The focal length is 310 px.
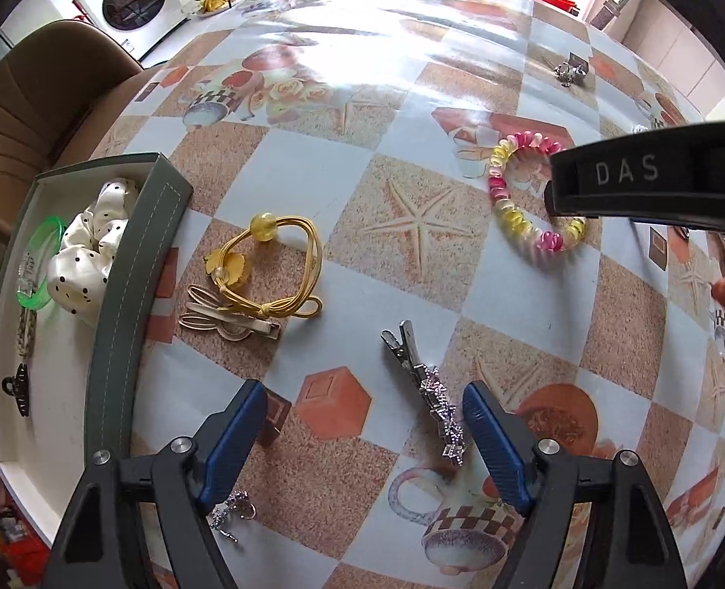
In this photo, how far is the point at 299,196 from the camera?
0.143 m

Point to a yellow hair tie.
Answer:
(281, 256)

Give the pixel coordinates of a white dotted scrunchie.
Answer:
(88, 256)

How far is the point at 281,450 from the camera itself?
0.117 meters

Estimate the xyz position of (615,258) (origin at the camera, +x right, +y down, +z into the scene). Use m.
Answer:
(0.139, -0.021, 0.124)

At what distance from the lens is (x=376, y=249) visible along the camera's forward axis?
0.438ft

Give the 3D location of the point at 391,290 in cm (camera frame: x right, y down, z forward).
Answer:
(1.2, -0.2, 12.9)

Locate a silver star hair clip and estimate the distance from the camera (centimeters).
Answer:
(425, 390), 11.6 centimeters

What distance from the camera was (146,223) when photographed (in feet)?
0.394

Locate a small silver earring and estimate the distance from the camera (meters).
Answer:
(232, 506), 0.111 meters

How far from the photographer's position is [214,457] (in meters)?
0.068

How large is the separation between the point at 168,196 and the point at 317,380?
4.77 inches

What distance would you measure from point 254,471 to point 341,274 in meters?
0.098

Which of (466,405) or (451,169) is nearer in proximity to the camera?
(466,405)

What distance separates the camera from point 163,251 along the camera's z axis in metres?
0.138

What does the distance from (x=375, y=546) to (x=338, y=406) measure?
2.80 inches

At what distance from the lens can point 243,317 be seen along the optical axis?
0.125 metres

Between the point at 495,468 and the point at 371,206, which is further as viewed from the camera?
the point at 371,206

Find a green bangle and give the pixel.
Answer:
(39,261)

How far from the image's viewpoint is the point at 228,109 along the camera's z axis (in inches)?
6.46

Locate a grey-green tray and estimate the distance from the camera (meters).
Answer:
(128, 311), 0.118 meters

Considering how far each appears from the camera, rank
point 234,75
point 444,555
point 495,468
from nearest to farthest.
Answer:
point 495,468
point 444,555
point 234,75

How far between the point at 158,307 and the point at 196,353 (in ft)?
0.120
